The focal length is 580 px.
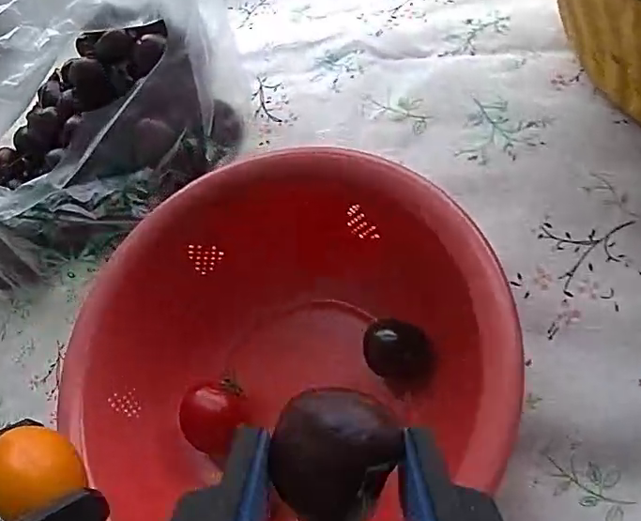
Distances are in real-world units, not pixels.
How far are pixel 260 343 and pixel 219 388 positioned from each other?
0.04 metres

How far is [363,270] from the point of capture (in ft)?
0.85

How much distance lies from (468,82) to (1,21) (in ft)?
0.93

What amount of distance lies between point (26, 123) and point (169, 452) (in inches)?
10.19

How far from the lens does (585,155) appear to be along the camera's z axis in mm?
254

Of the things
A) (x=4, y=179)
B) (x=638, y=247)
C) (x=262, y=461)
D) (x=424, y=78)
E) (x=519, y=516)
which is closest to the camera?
(x=262, y=461)

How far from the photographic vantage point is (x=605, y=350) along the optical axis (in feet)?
0.70

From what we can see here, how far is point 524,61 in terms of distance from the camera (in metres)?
0.29

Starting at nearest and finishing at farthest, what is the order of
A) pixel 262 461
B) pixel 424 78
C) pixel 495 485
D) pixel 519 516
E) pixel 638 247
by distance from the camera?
pixel 262 461 → pixel 495 485 → pixel 519 516 → pixel 638 247 → pixel 424 78

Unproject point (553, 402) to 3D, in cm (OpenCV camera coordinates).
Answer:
(9.3, 5.6, 21.1)

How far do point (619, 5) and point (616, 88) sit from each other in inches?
2.64

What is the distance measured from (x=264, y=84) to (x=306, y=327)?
174 millimetres

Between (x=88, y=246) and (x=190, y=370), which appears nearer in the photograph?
(x=190, y=370)

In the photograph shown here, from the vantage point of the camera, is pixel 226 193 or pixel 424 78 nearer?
pixel 226 193

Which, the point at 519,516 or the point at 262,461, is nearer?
the point at 262,461

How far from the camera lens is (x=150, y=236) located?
0.26 m

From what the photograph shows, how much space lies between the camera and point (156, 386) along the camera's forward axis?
267mm

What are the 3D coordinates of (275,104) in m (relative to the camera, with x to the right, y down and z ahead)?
(-0.028, -0.097, 0.348)

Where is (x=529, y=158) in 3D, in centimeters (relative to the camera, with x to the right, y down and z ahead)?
(10.1, -5.1, 26.5)

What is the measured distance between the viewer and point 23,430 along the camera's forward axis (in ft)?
0.57

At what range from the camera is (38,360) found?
33.5cm

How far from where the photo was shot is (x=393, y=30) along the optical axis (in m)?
0.34

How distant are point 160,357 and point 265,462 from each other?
0.564ft
